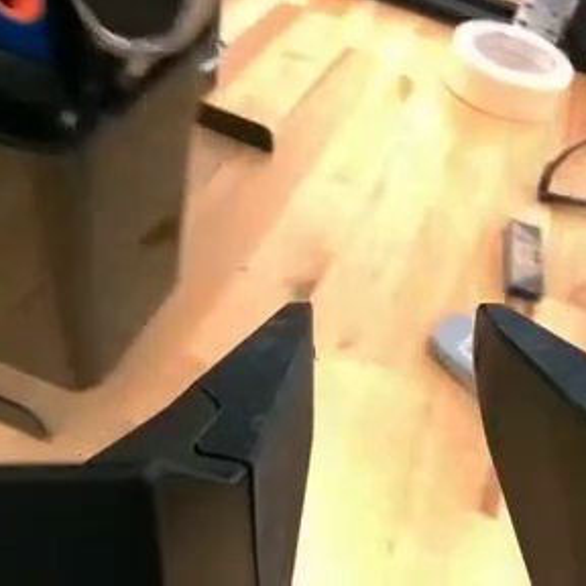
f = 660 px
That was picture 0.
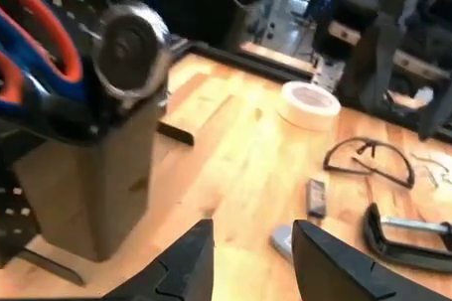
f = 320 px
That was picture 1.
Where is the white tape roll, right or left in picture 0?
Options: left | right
right
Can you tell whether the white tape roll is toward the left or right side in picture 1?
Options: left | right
right
